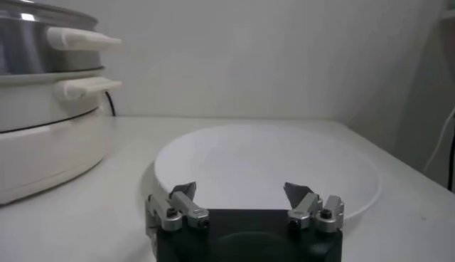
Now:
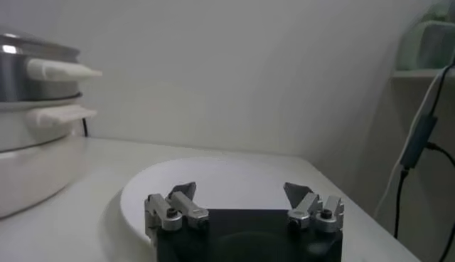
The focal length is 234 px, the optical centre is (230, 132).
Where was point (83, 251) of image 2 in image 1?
[125, 218]
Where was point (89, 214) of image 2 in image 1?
[126, 185]
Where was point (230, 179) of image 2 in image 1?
[263, 145]
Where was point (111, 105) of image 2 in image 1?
[134, 81]
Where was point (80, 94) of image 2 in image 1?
[103, 67]
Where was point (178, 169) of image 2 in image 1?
[208, 137]
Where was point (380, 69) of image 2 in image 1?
[427, 11]
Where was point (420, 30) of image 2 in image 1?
out of view
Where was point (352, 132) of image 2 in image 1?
[392, 89]
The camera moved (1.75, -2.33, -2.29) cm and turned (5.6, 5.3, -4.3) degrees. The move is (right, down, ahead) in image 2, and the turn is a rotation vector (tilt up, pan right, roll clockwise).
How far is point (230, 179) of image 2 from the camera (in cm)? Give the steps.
Match in image 1: (263, 145)
Lens distortion: small
Without the rotation = (263, 145) rotated by (-5.6, -5.3, 4.3) degrees = (239, 170)
Parallax in x = 239 - 230 = 9 px, too small to triangulate
Depth by eye: about 47.9 cm
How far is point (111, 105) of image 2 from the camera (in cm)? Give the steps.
Match in image 1: (134, 81)
Lens distortion: small
Without the rotation = (134, 81) rotated by (-5.6, -5.3, 4.3) degrees = (113, 95)
Parallax in y = 95 - 105 = -10 px
Pixels from centre = 95 - 132 = -37 px
Depth = (focal length * move down - pixels from centre * move ahead) / parallax = (234 * (-2.33) - (-37) * (-2.29)) / (-10) = (-545.22 - 84.73) / (-10) = -629.95 / (-10) = 63.0 cm
